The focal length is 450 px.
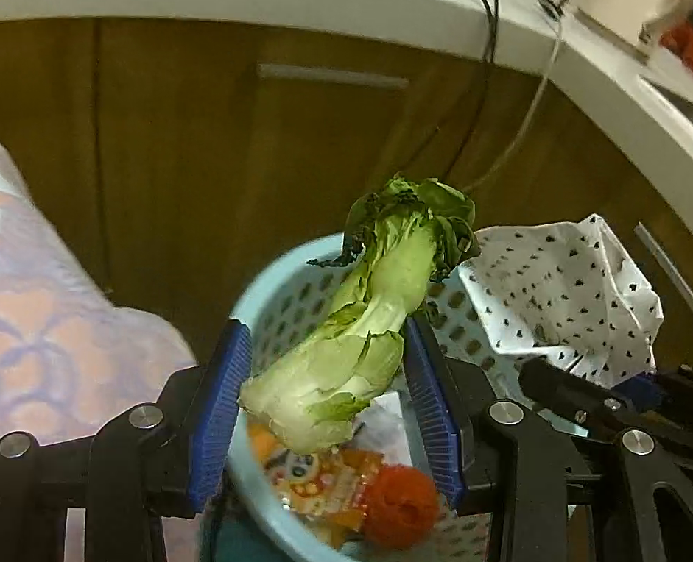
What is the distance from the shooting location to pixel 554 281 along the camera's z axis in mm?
179

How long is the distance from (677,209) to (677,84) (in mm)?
418

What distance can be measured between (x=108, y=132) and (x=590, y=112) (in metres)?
0.456

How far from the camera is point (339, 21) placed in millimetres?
305

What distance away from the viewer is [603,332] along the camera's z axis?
0.576ft

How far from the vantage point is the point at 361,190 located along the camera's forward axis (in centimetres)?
50.4

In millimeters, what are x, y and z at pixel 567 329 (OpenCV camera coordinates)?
(98, 24, 185)

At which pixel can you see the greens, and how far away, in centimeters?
(366,319), 11.7 centimeters

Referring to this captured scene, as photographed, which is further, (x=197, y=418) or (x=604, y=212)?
(x=604, y=212)

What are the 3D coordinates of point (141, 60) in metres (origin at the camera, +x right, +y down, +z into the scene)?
(-0.154, -0.162, 0.286)

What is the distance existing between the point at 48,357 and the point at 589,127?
49.3cm

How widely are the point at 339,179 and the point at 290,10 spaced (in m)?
0.213

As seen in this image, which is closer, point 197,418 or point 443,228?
point 197,418

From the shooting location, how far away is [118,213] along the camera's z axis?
1.321ft

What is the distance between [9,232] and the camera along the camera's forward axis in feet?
0.615

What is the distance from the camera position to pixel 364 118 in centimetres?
41.5

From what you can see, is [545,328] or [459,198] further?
[545,328]

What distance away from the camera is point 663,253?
35.0cm
